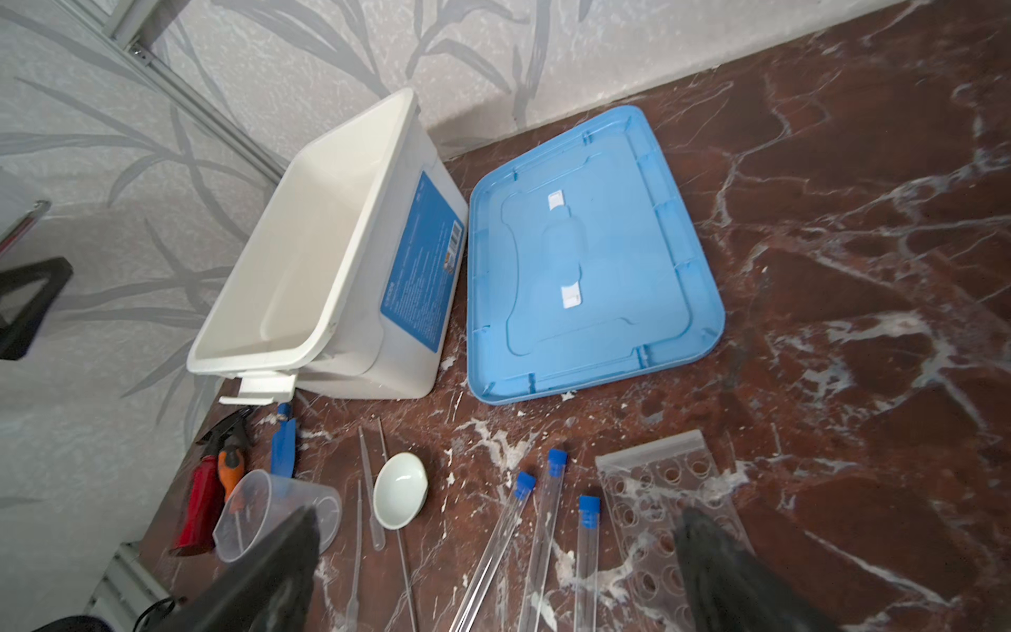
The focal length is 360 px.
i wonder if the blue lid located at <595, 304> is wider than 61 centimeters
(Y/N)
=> N.
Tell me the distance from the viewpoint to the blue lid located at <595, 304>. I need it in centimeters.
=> ~36.2 centimeters.
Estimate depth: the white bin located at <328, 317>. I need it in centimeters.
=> ~28.1 centimeters.
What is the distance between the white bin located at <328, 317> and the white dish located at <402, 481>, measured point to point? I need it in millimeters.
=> ~188 millimeters.
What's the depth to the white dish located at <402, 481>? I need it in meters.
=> ~0.373 meters.
